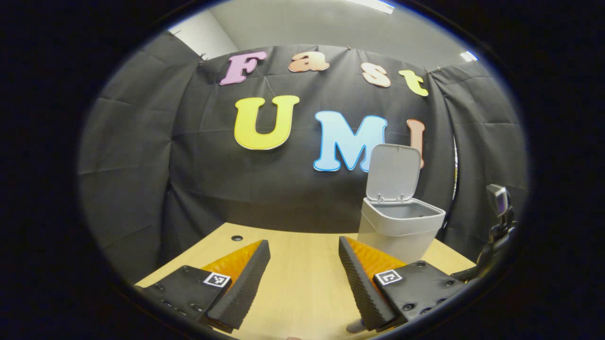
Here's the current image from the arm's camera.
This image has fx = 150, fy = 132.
Operator: Distance of the spot at (317,180) from the lens?
A) 75.8 cm B) 132.6 cm
Robot: A) 75.8 cm
Operator: Report the point-to-point distance between the spot at (270,168) and the spot at (212,254).
A) 34.9 cm B) 22.3 cm C) 54.8 cm
Robot: C) 54.8 cm
Operator: If I drew a straight line from the spot at (317,180) to the spot at (383,88), how long would it be?
A) 54.0 cm B) 36.0 cm C) 24.0 cm D) 81.1 cm
Robot: D) 81.1 cm
